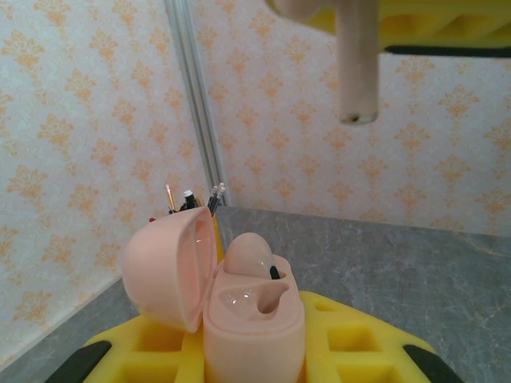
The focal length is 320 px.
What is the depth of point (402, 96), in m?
0.564
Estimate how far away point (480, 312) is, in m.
0.397
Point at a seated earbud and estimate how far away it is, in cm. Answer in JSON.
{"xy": [249, 255], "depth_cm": 8.1}
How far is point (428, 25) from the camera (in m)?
0.062
